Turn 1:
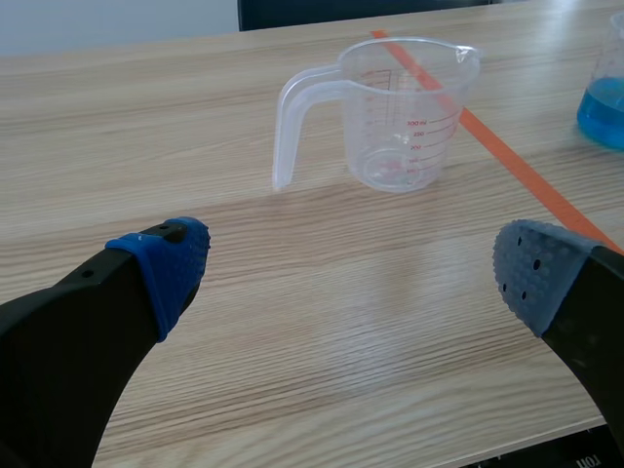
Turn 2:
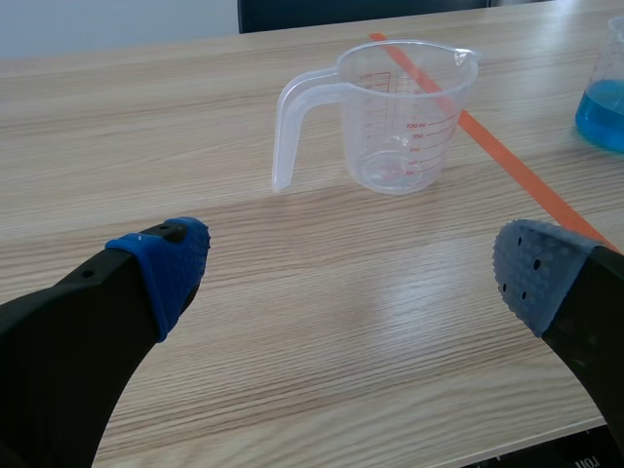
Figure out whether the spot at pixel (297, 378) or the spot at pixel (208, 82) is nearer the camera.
spot at pixel (297, 378)
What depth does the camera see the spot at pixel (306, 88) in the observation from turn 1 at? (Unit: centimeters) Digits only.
24.0
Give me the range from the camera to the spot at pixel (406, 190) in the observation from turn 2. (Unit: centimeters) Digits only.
29.0
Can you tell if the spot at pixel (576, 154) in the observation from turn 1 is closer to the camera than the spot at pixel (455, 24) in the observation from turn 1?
Yep
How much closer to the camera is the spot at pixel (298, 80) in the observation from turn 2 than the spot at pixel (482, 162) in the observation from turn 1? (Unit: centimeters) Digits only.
7.2
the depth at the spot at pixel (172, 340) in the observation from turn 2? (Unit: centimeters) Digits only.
21.3
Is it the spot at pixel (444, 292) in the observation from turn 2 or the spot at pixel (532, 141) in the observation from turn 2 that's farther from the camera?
spot at pixel (532, 141) in the observation from turn 2
